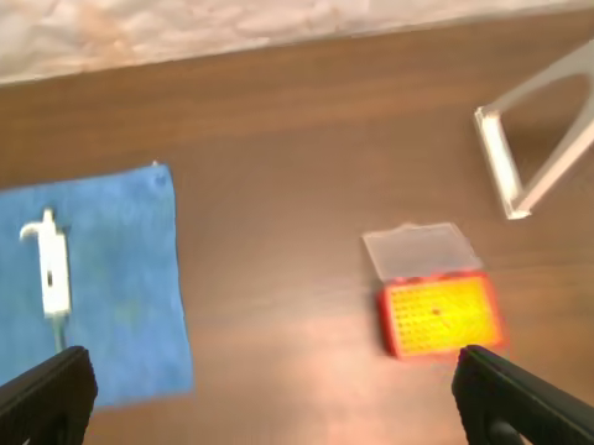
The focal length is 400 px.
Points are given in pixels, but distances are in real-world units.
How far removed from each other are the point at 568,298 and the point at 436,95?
33.1 centimetres

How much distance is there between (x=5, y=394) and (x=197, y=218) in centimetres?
47.5

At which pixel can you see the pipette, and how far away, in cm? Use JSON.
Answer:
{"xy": [53, 275], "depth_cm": 48.4}

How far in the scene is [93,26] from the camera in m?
0.53

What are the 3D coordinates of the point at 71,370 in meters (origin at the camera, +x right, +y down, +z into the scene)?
(-0.051, 0.034, 0.087)

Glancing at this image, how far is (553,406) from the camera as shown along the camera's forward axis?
6.6 cm

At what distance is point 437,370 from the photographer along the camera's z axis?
1.669 ft

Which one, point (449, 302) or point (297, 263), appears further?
point (297, 263)

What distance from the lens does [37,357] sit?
0.47 m

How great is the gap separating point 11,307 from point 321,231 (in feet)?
1.35

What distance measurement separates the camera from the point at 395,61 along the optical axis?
24.90 inches

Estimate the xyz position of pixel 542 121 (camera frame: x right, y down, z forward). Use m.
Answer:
(0.361, -0.149, 0.621)

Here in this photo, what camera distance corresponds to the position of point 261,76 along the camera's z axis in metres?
0.61

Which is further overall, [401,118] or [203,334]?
[401,118]

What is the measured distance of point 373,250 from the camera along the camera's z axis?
54.2 centimetres

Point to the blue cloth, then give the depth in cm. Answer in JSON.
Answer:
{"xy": [111, 272], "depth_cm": 50.4}

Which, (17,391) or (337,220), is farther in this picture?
(337,220)

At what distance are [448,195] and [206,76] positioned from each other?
39.5 centimetres

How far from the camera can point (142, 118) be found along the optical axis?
571mm
